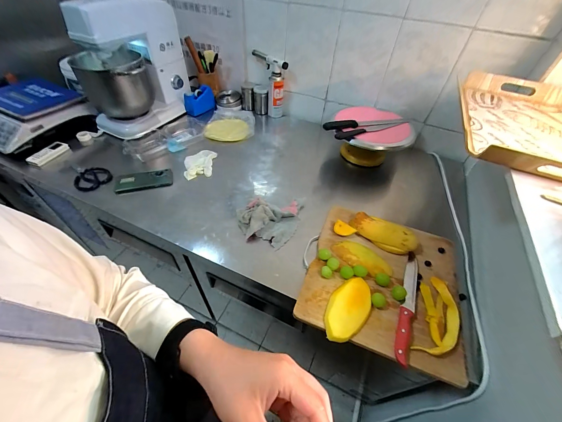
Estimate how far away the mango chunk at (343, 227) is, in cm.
66.3
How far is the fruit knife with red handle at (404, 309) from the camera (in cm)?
53.4
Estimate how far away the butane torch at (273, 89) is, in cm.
107.6
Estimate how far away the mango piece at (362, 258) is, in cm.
61.2
